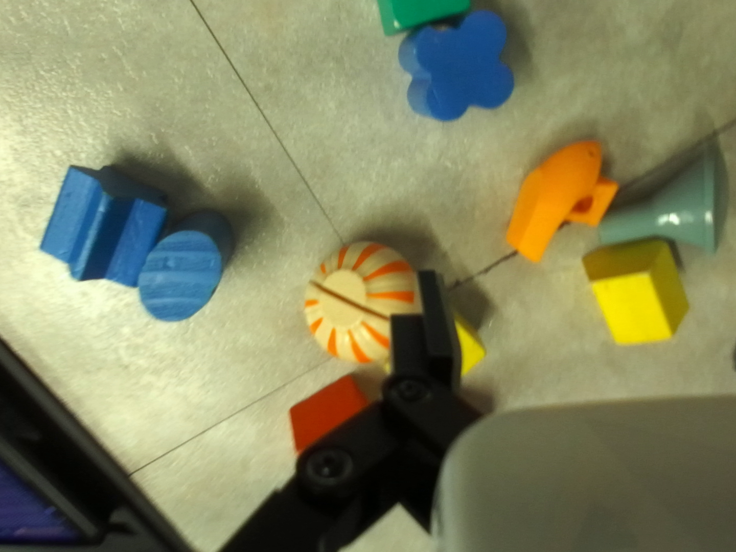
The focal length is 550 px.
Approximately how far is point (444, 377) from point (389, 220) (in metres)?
0.168

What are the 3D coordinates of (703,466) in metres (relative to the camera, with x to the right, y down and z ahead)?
(0.043, 0.025, 0.070)

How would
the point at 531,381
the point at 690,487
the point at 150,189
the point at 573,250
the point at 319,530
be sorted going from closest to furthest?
the point at 690,487 → the point at 319,530 → the point at 150,189 → the point at 573,250 → the point at 531,381

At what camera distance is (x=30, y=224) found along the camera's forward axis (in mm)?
254

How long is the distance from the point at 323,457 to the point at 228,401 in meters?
0.213

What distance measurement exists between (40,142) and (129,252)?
0.067m

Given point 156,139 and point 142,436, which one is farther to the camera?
point 142,436

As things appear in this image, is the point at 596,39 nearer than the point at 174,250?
No

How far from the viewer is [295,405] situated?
298 millimetres

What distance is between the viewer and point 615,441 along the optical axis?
0.246 feet

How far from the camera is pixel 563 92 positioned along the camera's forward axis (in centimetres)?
26.1

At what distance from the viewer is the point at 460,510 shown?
0.069 m

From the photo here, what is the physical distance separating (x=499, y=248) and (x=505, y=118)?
0.065m

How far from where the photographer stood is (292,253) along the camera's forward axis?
0.272m

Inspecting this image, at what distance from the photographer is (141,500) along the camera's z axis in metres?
0.308

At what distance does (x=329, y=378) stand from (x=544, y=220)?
0.454ft

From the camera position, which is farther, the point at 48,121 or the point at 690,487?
the point at 48,121

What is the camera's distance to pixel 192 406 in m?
0.293

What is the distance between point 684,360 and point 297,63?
0.270 m

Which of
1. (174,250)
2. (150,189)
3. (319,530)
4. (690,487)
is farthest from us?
(150,189)

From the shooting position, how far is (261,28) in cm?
23.8

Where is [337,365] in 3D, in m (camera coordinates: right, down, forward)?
(-0.016, 0.048, 0.294)

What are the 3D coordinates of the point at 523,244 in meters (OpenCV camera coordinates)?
(0.075, -0.015, 0.261)
